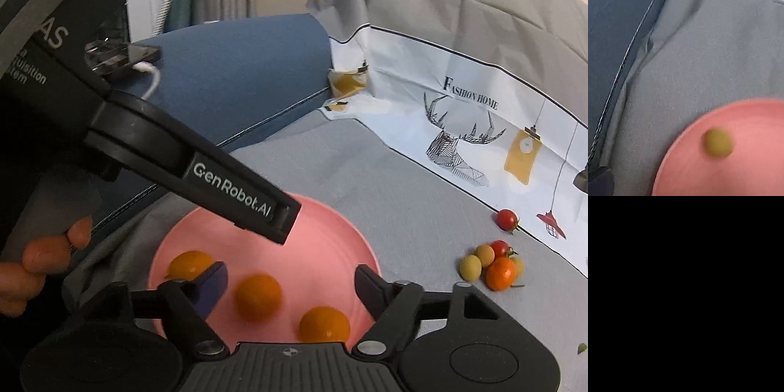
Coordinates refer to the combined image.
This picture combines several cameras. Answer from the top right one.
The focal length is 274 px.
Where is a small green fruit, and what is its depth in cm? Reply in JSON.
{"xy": [718, 142], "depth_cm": 23.4}
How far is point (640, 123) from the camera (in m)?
0.237
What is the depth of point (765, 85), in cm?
29.9
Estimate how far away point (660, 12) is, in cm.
35.4
